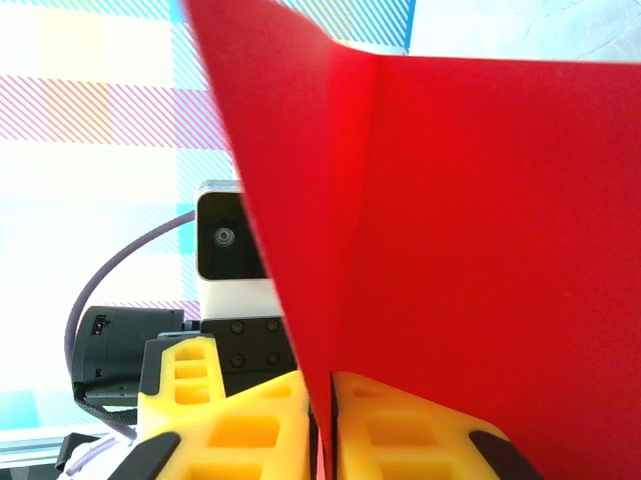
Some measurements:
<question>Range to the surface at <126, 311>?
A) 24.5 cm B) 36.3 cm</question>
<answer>A</answer>
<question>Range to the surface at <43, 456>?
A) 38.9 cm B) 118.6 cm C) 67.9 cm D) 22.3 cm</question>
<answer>C</answer>
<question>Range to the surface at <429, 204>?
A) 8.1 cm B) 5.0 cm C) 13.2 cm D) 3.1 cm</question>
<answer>C</answer>
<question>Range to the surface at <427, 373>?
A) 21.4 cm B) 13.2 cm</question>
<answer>B</answer>
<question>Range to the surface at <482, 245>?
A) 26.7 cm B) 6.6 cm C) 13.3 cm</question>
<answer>C</answer>
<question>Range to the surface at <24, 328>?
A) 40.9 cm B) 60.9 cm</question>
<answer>B</answer>
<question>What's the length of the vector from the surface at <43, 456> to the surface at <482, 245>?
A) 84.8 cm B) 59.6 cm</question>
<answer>A</answer>
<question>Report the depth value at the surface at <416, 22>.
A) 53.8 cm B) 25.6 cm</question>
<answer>A</answer>
